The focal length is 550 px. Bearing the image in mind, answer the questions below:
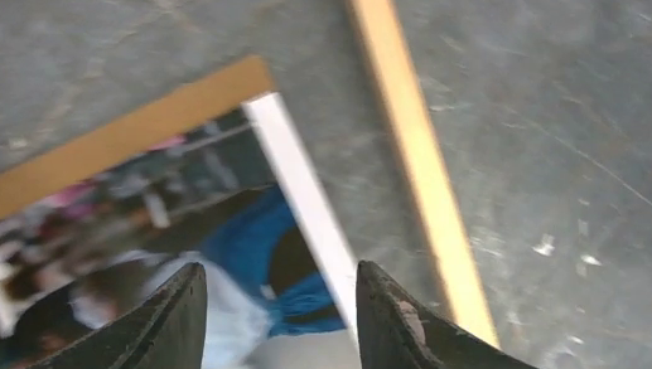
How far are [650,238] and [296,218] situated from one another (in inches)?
7.27

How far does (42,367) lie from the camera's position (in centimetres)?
7.7

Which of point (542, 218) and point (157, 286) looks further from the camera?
point (542, 218)

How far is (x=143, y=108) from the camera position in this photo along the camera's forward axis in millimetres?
269

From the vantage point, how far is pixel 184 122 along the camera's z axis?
27.1cm

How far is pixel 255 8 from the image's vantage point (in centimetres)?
27.9

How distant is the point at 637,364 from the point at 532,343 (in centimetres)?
5.7

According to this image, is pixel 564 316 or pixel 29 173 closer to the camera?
pixel 29 173

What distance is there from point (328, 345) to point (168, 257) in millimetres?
93

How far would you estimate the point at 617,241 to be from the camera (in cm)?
29.3

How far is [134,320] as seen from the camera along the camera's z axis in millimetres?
98

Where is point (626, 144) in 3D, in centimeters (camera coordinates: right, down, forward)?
(15.5, -2.1, 29.4)

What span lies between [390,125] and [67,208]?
16.8 cm

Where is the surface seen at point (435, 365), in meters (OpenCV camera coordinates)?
(0.016, 0.026, 0.079)

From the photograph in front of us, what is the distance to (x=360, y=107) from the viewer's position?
0.283 meters

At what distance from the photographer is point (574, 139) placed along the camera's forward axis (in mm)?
292

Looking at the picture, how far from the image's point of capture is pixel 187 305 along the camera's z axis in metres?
0.112

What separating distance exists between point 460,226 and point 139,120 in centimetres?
17.2

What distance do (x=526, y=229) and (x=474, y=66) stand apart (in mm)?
89

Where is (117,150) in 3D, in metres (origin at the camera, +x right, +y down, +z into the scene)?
(-0.105, -0.017, 0.268)
